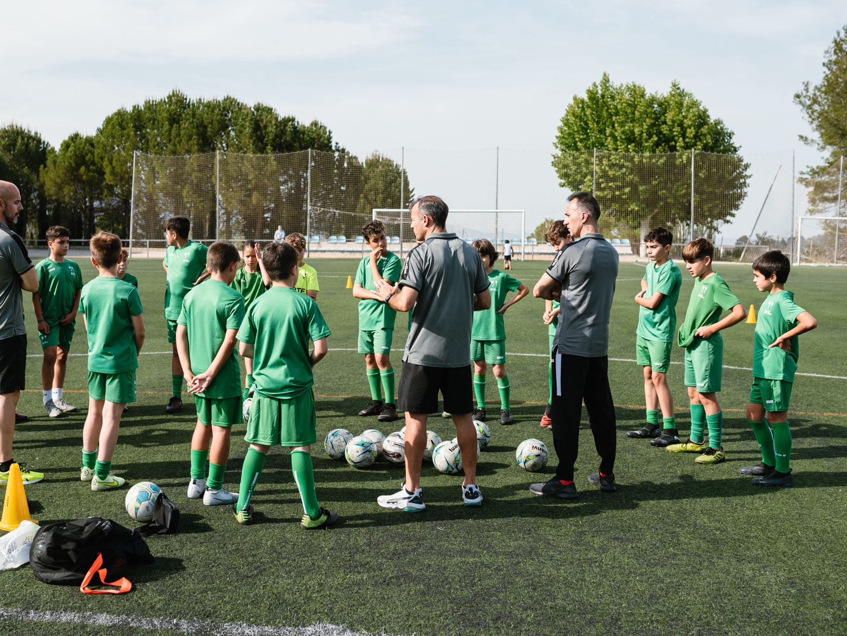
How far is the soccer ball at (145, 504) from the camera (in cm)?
456.2
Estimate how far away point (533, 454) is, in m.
5.668
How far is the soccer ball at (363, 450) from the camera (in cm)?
583.6
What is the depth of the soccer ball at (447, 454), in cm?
564.8
